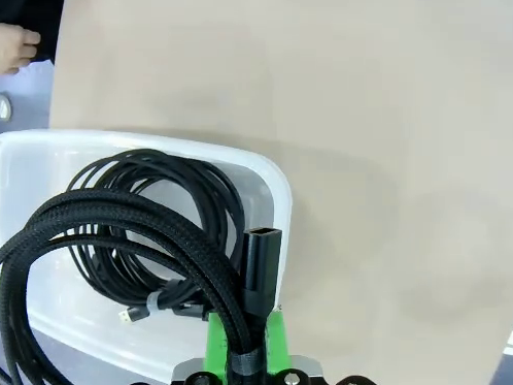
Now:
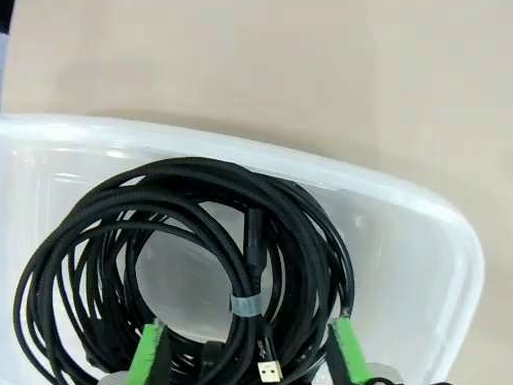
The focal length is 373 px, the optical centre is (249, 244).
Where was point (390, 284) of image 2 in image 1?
[301, 238]
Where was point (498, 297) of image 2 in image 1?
[401, 252]
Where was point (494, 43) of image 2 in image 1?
[369, 46]
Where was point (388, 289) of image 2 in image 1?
[300, 242]
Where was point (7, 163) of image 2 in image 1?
[52, 161]
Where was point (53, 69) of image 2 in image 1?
[80, 101]
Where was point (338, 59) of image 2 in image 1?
[248, 80]
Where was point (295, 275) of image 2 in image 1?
[204, 217]
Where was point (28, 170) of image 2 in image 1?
[66, 166]
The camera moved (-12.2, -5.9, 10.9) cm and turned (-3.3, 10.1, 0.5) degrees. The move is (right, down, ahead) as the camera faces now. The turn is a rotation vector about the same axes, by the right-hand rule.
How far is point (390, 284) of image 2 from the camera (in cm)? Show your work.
In image 1: (301, 238)
Lens distortion: too large to triangulate
Estimated depth ≈ 27.2 cm
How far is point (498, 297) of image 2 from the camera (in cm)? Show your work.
In image 1: (401, 252)
Lens distortion: too large to triangulate
Estimated depth ≈ 26.6 cm
